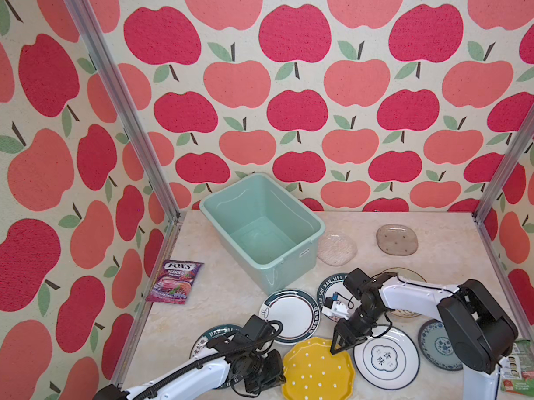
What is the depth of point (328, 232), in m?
1.17
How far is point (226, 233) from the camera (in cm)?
92.4
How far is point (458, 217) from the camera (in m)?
1.23
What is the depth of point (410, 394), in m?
0.82
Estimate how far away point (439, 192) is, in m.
1.20
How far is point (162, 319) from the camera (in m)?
0.96
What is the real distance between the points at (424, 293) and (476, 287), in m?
0.09
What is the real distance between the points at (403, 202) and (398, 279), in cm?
60.7
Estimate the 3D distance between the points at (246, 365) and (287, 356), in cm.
23.3
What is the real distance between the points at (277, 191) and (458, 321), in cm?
70.6
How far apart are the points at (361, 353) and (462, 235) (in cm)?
60.4
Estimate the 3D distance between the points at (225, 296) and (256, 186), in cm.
39.0
